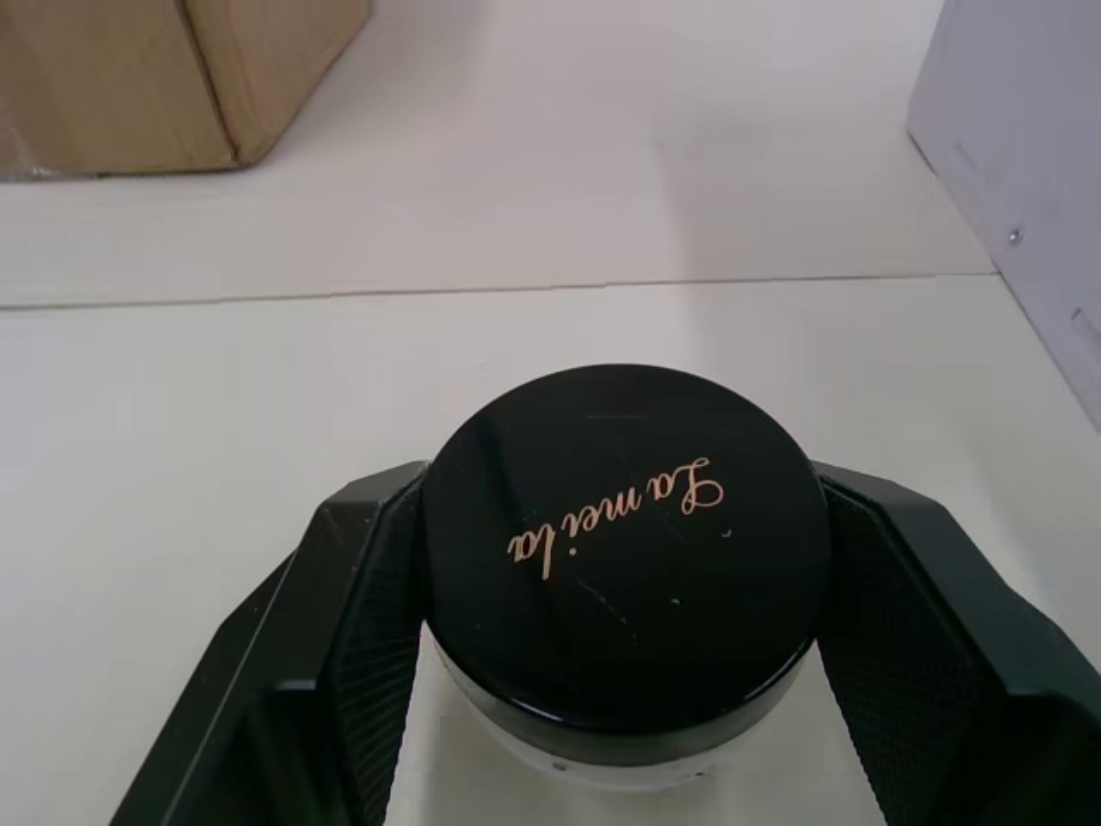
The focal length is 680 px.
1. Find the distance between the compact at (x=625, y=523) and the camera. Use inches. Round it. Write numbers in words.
Three inches.
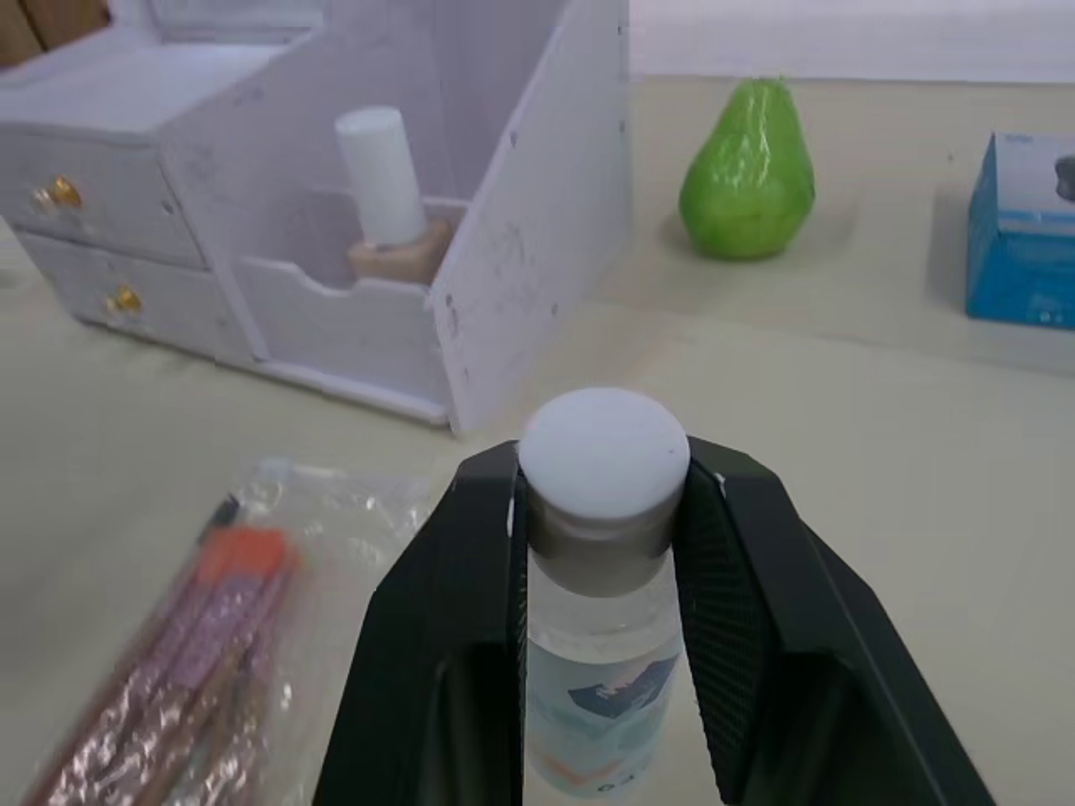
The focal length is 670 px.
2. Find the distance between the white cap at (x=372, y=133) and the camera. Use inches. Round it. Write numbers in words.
Nine inches.
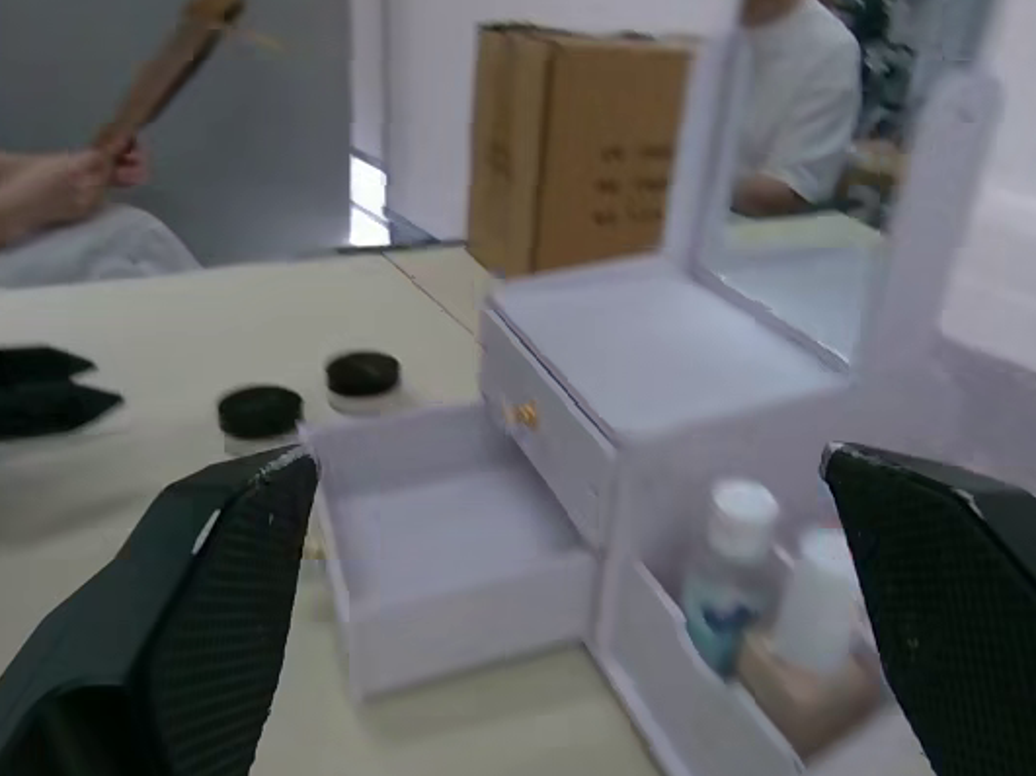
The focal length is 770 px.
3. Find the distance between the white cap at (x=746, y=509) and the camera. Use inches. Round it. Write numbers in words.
Ten inches.
